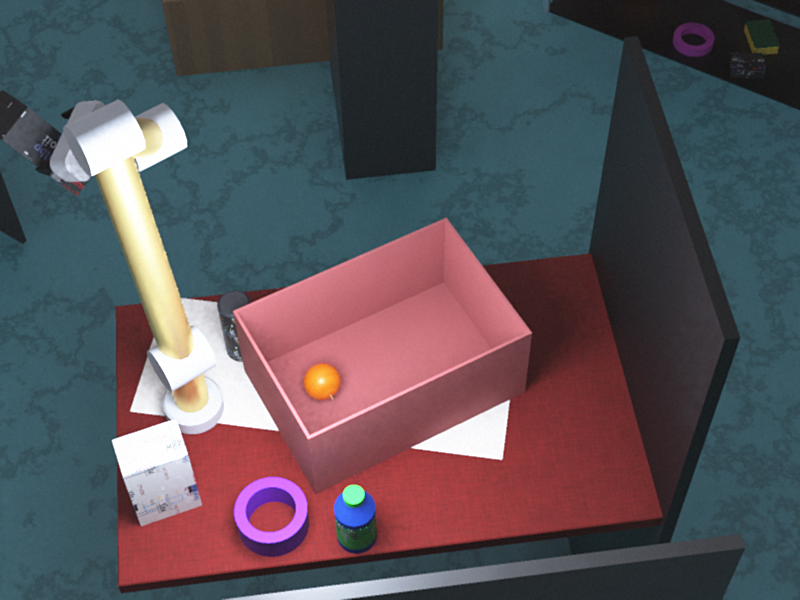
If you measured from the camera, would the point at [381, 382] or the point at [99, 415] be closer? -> The point at [381, 382] is nearer the lens.
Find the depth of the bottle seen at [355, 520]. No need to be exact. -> Roughly 6 feet.
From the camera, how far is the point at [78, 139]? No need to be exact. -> Estimated at 6 feet.
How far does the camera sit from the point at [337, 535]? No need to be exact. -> The point at [337, 535] sits about 7 feet away.
